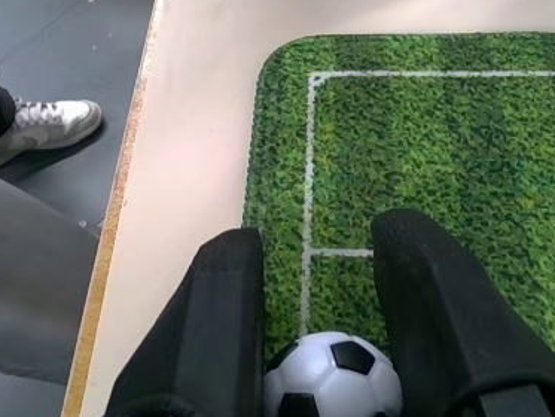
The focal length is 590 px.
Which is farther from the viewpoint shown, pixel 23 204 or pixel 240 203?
pixel 23 204

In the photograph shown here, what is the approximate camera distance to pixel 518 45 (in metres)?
0.142

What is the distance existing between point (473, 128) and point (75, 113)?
2.849ft

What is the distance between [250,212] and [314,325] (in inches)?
1.06

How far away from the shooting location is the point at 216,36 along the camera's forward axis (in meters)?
0.150

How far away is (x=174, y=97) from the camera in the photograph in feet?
0.455

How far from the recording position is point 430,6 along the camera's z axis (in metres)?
0.154

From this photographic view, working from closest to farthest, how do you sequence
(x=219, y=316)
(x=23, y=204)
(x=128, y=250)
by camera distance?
(x=219, y=316), (x=128, y=250), (x=23, y=204)

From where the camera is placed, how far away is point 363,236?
0.117 m

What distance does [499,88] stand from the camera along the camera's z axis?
135 millimetres

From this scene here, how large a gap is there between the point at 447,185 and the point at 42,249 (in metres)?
0.268

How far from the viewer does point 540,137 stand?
12.7 cm

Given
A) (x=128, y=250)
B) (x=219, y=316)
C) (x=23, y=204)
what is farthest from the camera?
(x=23, y=204)

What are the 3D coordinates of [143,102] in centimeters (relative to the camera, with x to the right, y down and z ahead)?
(-3.1, -2.5, 13.8)

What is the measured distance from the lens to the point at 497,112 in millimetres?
131

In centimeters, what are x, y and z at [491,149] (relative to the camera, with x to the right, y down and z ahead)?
(4.7, -1.3, 12.6)

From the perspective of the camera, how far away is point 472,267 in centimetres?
7.5

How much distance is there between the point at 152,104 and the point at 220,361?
8.7 cm

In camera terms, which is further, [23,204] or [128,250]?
[23,204]

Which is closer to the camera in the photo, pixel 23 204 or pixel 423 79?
pixel 423 79

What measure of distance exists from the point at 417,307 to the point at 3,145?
0.934 metres

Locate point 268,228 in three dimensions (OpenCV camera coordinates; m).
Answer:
(-0.002, 0.004, 0.118)

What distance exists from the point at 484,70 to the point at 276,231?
0.065m
